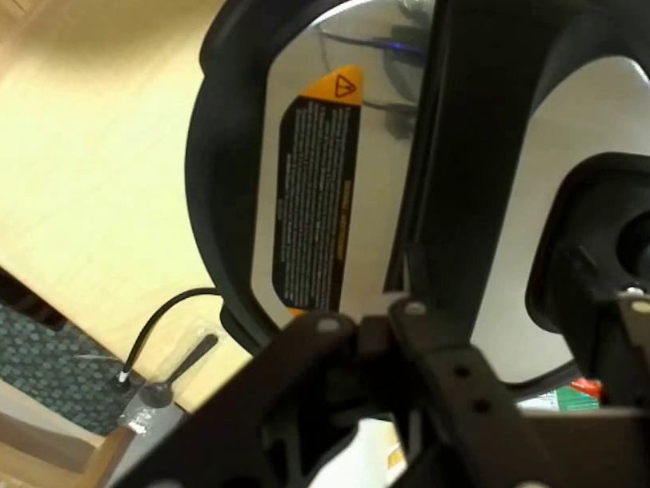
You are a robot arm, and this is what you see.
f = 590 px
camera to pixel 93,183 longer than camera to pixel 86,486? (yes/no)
No
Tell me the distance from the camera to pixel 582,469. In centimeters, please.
8.2 cm
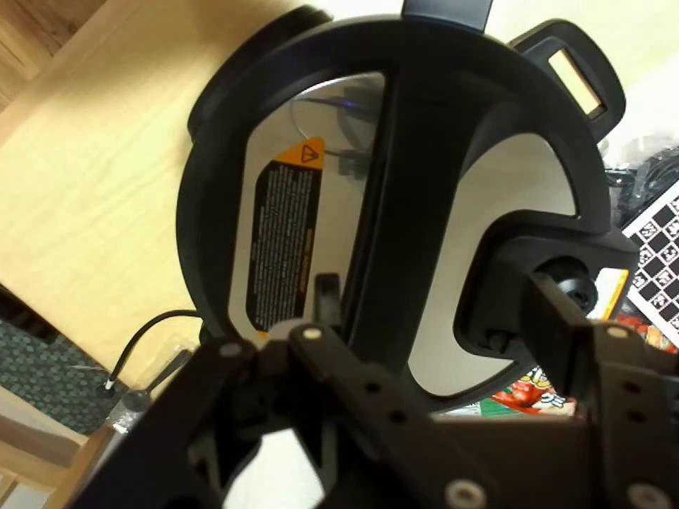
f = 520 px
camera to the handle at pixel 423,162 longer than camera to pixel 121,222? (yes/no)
No
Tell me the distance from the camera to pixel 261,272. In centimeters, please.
32.0 cm
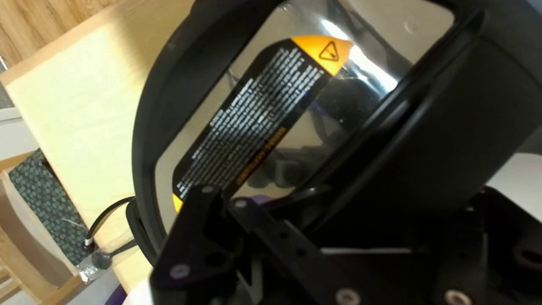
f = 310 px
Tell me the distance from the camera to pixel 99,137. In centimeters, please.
49.4 cm
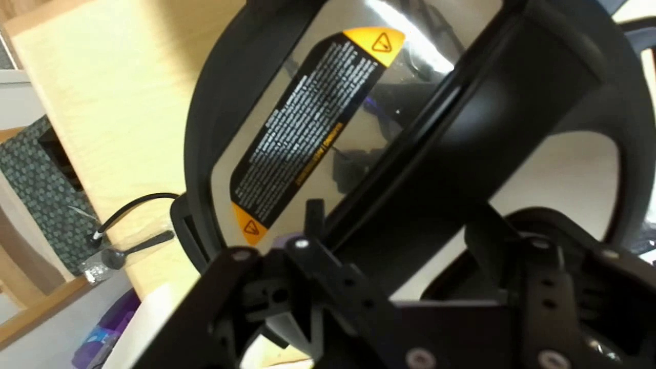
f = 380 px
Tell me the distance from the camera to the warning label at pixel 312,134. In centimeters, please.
19.4 cm
